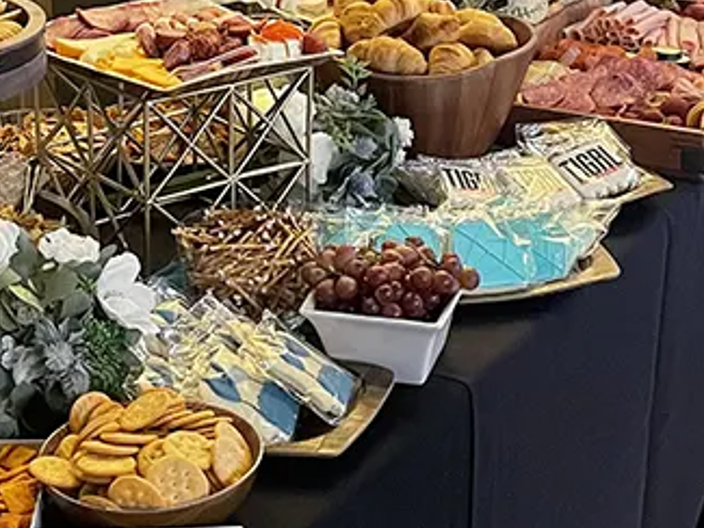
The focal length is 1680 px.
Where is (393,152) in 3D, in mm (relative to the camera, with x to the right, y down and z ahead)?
(45, -122, 1833)

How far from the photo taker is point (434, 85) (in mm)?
1884

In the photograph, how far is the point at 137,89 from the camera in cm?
157

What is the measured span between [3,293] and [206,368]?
0.18 meters

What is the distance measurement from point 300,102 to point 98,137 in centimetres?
21

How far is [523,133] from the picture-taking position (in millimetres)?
2015

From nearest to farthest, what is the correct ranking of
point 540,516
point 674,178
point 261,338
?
point 261,338 < point 540,516 < point 674,178

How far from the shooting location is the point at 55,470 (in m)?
1.20

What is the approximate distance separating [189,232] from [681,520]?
3.07 ft

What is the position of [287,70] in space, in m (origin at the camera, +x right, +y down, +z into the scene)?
(-0.06, -0.19, 1.65)

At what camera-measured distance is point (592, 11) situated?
2.49m

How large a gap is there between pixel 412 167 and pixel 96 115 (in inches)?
14.8

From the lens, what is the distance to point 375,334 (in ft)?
4.77

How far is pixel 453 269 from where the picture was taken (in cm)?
154

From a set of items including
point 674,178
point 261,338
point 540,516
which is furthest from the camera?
point 674,178

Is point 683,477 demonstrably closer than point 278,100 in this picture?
No

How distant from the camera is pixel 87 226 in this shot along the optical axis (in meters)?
1.65

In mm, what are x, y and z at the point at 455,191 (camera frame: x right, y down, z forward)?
(112, -79, 1818)

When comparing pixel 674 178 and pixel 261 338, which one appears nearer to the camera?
pixel 261 338

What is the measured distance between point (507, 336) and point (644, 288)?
318 millimetres

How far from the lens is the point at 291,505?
129 cm

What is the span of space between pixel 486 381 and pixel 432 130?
1.58 ft
